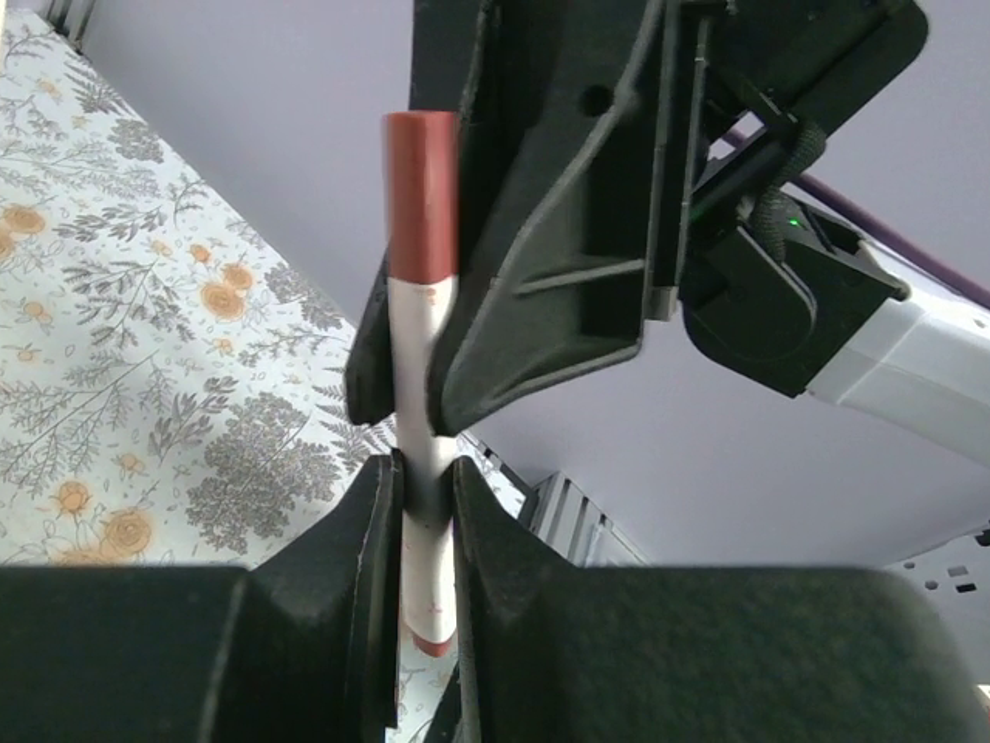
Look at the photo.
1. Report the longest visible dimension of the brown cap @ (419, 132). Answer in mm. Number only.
31
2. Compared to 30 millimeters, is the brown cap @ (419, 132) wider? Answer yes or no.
no
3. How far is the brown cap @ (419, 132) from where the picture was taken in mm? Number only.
119
